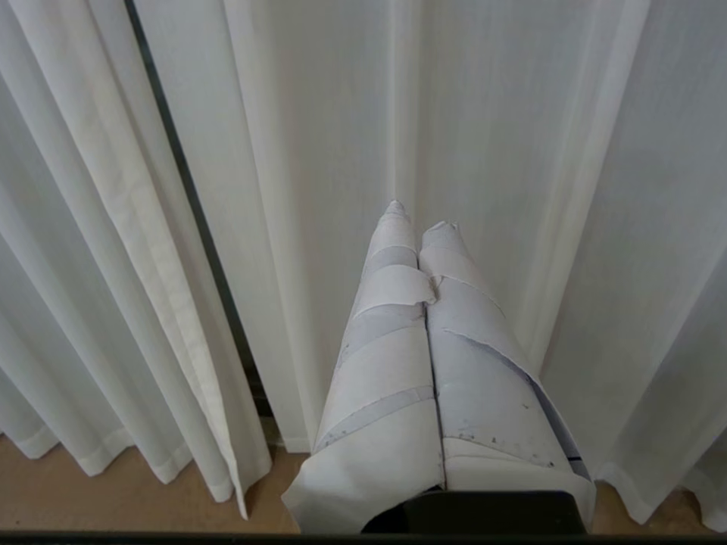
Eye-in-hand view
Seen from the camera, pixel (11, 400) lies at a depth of 111.3cm.
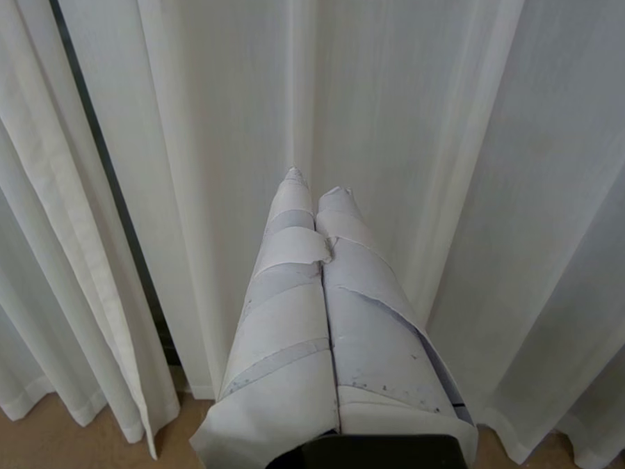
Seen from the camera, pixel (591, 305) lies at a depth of 82.0cm.
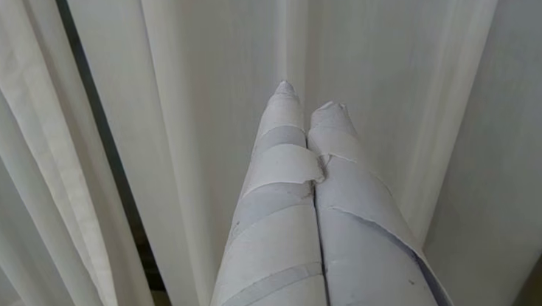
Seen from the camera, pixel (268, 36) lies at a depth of 64.7cm.
